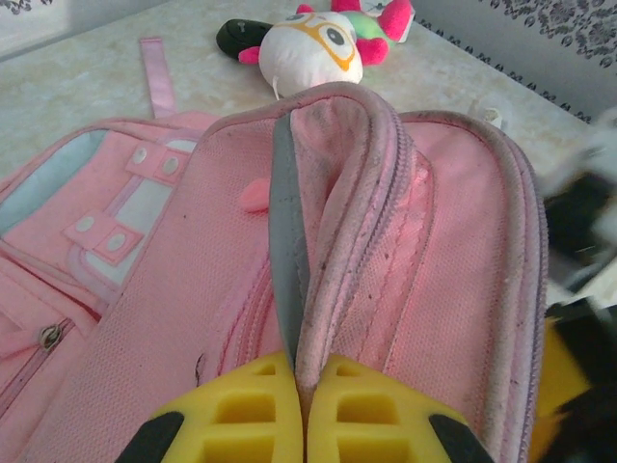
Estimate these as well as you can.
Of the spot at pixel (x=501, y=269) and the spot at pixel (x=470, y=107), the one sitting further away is the spot at pixel (x=470, y=107).
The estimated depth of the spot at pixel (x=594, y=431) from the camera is 9.9cm.
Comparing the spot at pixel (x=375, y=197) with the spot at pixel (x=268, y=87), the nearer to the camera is the spot at pixel (x=375, y=197).
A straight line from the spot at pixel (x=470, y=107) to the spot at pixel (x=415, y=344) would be 48.9cm long.
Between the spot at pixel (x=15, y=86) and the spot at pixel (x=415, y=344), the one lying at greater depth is the spot at pixel (x=15, y=86).
